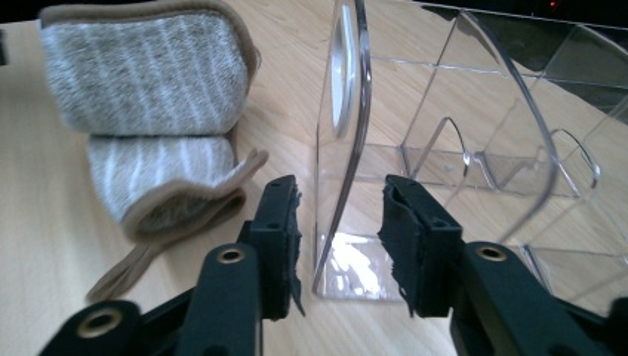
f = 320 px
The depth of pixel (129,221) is 164 mm.
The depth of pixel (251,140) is 285 mm.
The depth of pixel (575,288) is 223 mm.
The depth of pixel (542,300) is 55 mm.
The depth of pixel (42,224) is 212 mm.
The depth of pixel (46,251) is 201 mm.
